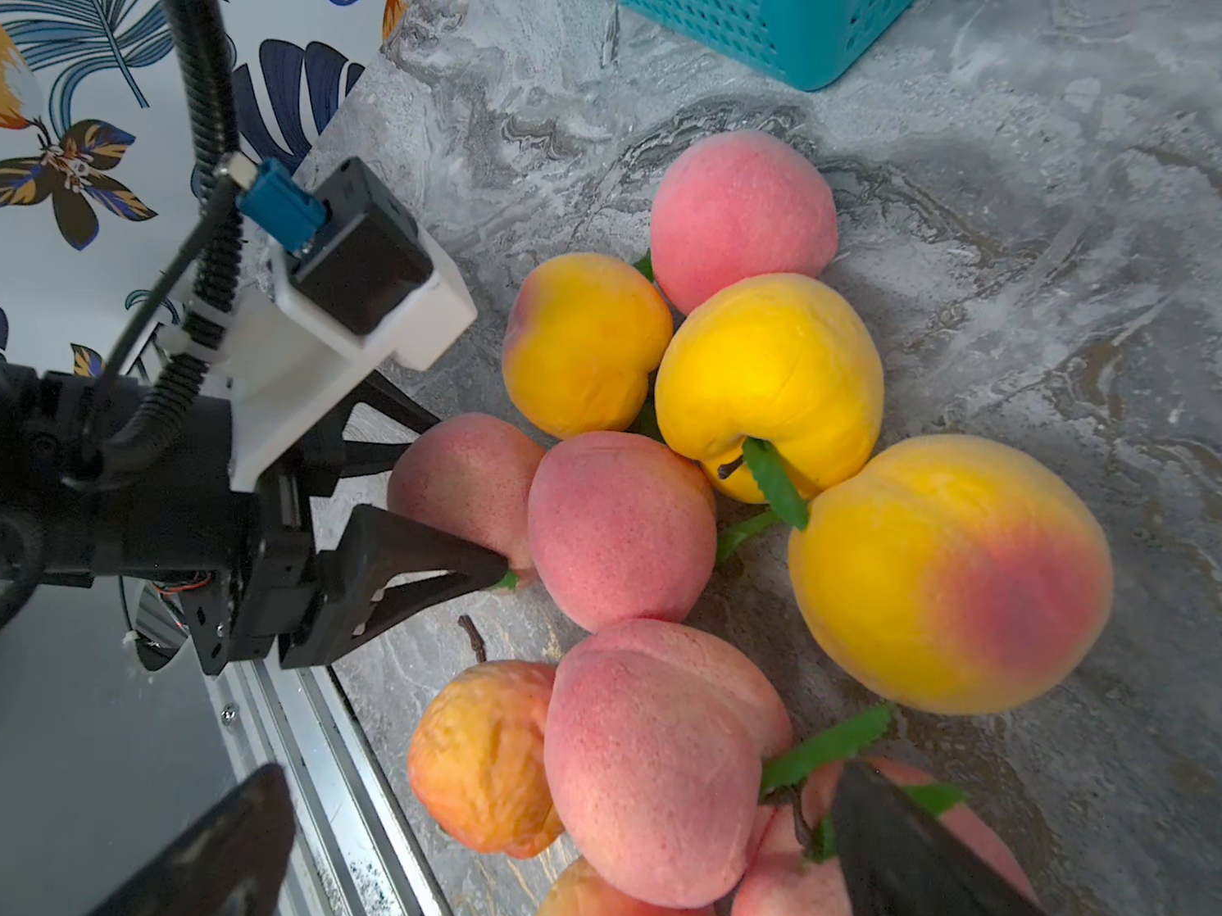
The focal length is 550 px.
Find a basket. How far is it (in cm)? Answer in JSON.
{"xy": [802, 43], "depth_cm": 25.7}
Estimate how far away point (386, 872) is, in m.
0.280
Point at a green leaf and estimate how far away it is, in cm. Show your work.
Location: (765, 462)
Opposite edges: (749, 437), (802, 530)
Size in pixels = sqrt((802 - 749)**2 + (530 - 437)**2) = 107 px
True size ~ 3.4 cm
Depth = focal length * true size / size in pixels = 550 * 3.4 / 107 = 17.5 cm
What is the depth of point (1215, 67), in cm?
20.8
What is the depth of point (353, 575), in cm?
18.6
